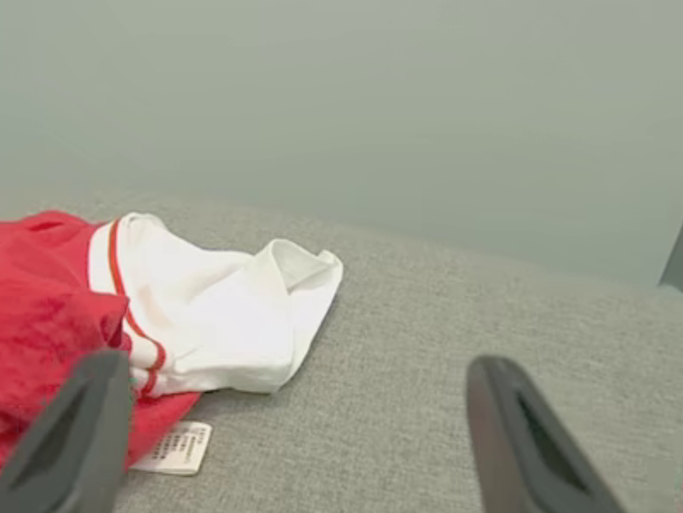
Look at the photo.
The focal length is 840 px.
Range to the spot at (586, 235)? (in cm) Number only. Answer: 77.7
Compared with the spot at (410, 291), is the spot at (328, 93) closer to the camera? Write 1 for yes and 0 for no. Answer: 0
Which of the spot at (12, 84) or the spot at (250, 327) is the shorter distance from the camera? Answer: spot at (250, 327)
How much distance separates the camera from the spot at (243, 202)? (in cm) Number only. Answer: 81.1
How much is the distance from the spot at (410, 291) to the spot at (328, 93)? (in cm) Number only. Answer: 38.0
How far is the spot at (243, 202) from the spot at (426, 86)? (in cm) Number only. Answer: 20.3
